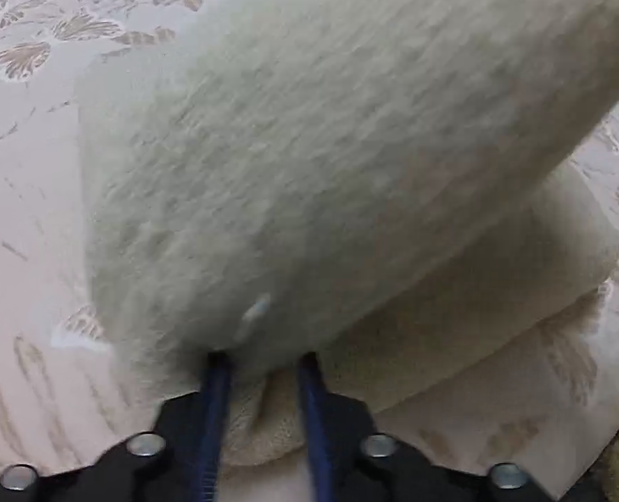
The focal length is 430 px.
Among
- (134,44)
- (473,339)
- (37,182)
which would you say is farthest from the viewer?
(134,44)

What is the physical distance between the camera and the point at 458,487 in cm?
7.1

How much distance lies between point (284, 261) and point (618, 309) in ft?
0.790

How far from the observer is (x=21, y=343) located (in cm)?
16.0

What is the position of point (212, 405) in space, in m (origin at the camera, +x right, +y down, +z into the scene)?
(-0.021, 0.035, 0.090)

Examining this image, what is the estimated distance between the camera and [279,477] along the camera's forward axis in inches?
5.81

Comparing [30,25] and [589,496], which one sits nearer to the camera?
[589,496]

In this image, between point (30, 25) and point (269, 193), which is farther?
point (30, 25)

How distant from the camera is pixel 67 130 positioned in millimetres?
255

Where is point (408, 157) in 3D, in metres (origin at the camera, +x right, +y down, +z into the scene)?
(0.021, -0.020, 0.089)

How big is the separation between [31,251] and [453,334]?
8.32 inches

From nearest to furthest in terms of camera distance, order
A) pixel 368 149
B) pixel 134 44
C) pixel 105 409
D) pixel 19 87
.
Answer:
pixel 368 149, pixel 105 409, pixel 19 87, pixel 134 44

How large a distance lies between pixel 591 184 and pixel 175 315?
32.9cm

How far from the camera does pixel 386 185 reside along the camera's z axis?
3.59 inches

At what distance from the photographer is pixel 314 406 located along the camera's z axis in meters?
0.094

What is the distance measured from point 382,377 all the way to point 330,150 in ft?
0.341

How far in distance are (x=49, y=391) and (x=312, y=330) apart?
0.123 meters

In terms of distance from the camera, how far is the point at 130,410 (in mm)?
153

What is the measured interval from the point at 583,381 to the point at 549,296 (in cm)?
6.0

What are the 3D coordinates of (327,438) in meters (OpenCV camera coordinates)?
(0.004, 0.039, 0.083)

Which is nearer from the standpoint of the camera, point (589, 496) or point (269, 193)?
point (269, 193)

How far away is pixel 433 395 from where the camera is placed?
178 mm

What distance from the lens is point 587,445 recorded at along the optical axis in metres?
0.172
